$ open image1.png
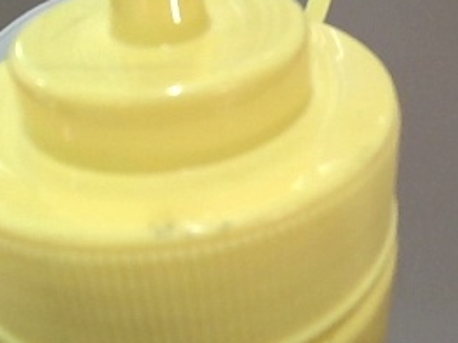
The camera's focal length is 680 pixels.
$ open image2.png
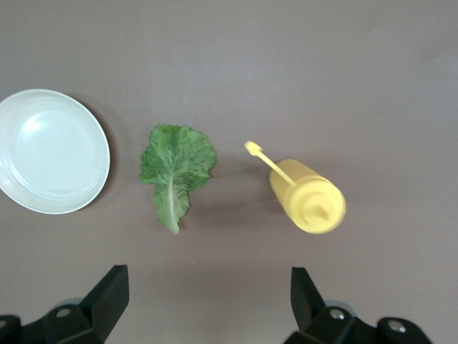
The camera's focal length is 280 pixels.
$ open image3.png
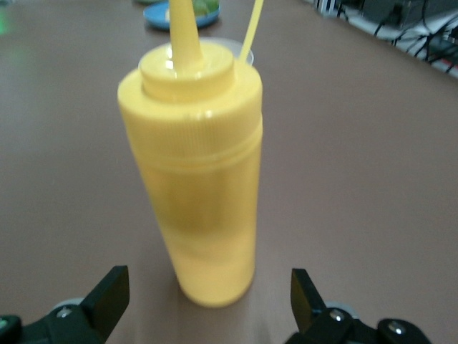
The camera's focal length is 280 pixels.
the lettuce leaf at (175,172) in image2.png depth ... 44.7 cm.
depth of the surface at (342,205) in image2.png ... 30.3 cm.
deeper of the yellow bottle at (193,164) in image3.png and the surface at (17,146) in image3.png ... The surface at (17,146) in image3.png.
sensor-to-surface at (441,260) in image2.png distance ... 49.8 cm.
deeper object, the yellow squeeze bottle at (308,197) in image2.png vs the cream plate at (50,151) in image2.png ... The cream plate.
